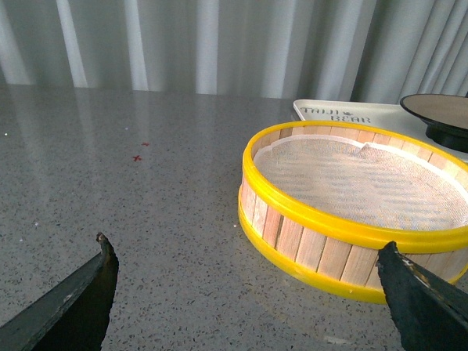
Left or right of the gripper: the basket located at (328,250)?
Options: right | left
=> right
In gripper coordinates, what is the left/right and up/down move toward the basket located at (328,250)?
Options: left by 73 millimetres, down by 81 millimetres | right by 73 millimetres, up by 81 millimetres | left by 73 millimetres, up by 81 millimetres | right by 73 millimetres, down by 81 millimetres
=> right by 73 millimetres, down by 81 millimetres
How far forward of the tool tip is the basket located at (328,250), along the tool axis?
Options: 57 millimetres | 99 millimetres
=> 99 millimetres
